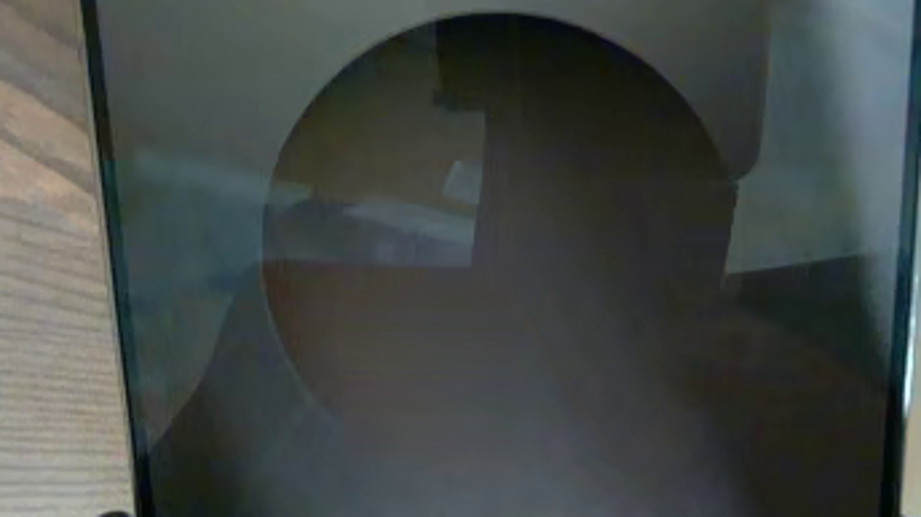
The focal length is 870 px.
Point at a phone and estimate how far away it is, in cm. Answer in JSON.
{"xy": [510, 14], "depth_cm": 8.2}
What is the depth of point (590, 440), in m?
0.090
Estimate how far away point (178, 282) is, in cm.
8.7
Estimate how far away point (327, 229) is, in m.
0.086
